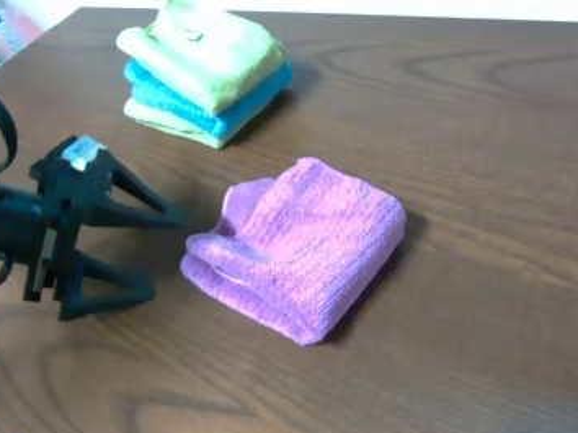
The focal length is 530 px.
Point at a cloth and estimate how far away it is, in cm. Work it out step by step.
Pixel: (294, 252)
Edges: (239, 311), (345, 175)
Size in pixels = sqrt((345 - 239)^2 + (311 - 175)^2) = 172 px
Physical size ≈ 13.9 cm
Depth = focal length * physical size / size in pixels = 530 * 13.9 / 172 = 42.8 cm
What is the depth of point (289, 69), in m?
0.59
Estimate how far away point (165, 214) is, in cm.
40.3
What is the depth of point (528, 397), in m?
0.33
